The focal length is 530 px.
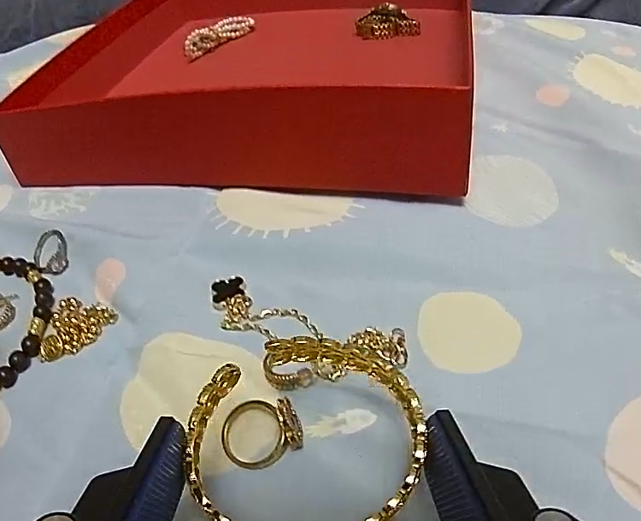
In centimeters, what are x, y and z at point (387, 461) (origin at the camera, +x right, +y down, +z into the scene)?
(1.9, 5.6, 13.8)

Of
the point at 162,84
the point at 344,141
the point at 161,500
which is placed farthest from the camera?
the point at 162,84

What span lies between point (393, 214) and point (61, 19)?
37.87 inches

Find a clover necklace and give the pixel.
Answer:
(228, 289)

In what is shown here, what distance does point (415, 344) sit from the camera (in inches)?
6.52

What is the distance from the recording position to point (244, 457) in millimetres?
143

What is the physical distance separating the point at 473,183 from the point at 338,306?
0.287ft

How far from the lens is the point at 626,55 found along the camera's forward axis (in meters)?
0.31

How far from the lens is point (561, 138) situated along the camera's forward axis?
239mm

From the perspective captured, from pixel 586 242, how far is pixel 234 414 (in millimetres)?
146

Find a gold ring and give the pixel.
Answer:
(254,435)

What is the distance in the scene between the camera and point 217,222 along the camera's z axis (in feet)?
0.71

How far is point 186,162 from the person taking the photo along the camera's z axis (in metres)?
0.23

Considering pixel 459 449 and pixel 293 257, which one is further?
pixel 293 257

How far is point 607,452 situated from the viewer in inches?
5.10

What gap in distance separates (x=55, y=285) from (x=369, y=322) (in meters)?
0.13

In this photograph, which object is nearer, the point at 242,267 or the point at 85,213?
the point at 242,267

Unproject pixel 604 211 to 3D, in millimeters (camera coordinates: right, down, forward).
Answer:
(121, -22, 200)

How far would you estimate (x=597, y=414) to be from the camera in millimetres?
139
